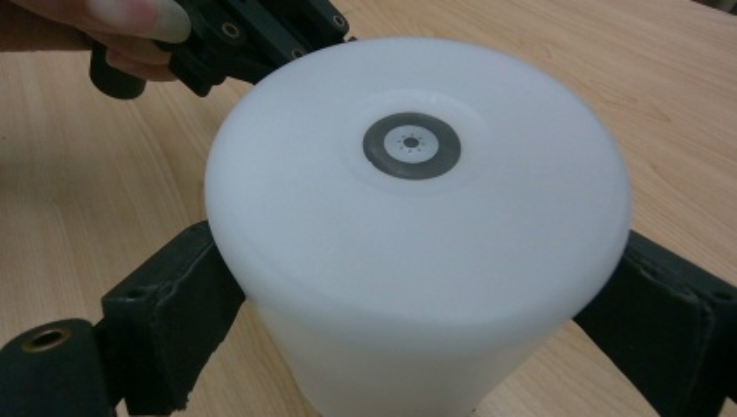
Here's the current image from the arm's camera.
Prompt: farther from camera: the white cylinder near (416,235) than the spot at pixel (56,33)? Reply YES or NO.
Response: NO

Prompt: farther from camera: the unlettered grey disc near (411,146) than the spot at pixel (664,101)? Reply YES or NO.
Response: NO

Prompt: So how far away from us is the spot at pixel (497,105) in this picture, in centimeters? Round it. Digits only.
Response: 8

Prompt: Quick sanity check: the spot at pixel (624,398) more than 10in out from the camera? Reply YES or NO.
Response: NO

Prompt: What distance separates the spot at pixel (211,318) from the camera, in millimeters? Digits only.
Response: 74

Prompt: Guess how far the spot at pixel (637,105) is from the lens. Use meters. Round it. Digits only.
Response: 0.27

